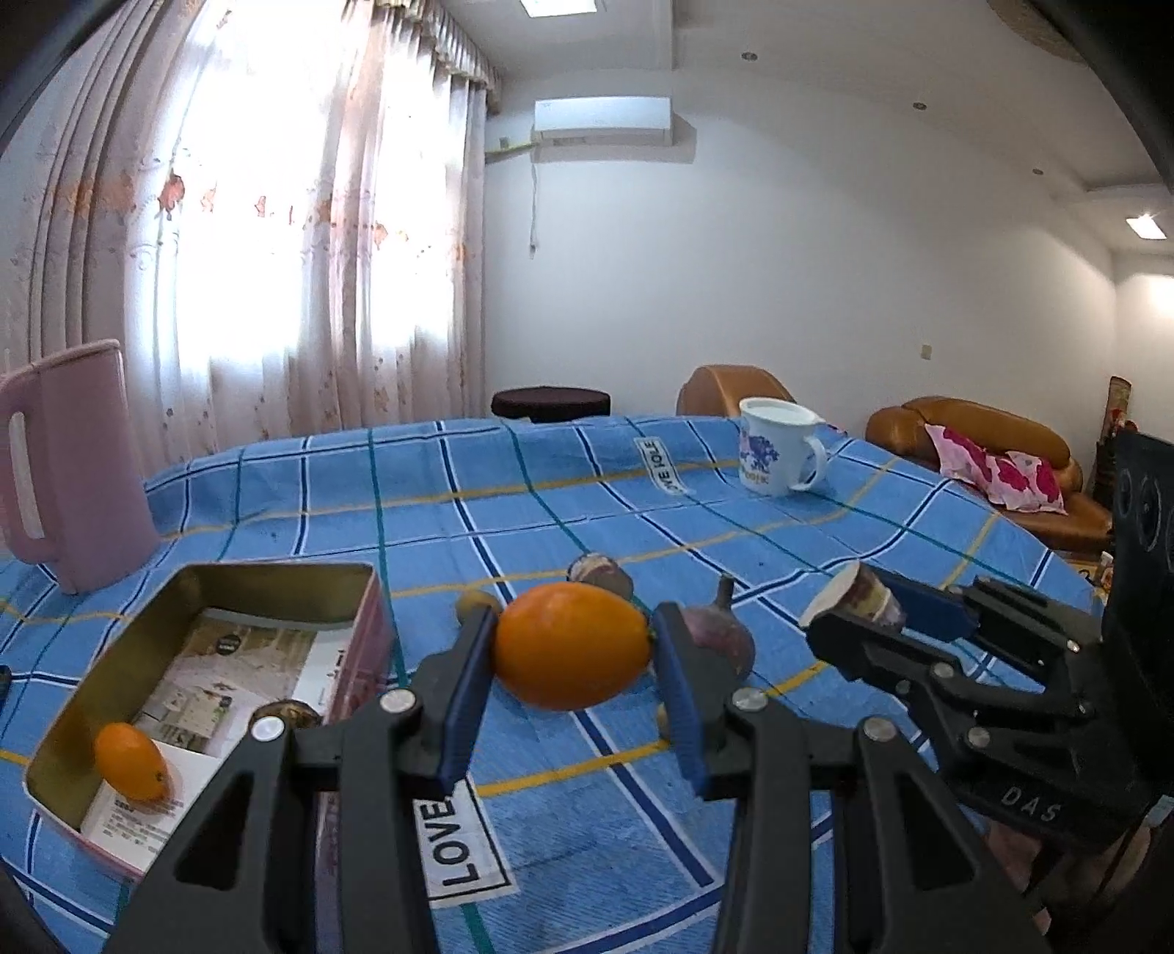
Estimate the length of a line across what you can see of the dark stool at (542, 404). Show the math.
Physical span ≈ 58.6 cm
Opposite edges: (491, 404), (610, 404)
Span in pixels = 610 - 491 = 119 px
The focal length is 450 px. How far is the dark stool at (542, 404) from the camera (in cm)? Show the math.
Distance = focal length × physical span / span in pixels = 450 × 58.6 / 119 = 221.6 cm
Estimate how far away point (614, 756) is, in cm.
17.3
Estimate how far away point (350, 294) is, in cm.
132.7
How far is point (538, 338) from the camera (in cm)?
254.1
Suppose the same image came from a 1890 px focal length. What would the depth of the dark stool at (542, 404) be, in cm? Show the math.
Distance = focal length × physical span / span in pixels = 1890 × 58.6 / 119 = 930.7 cm
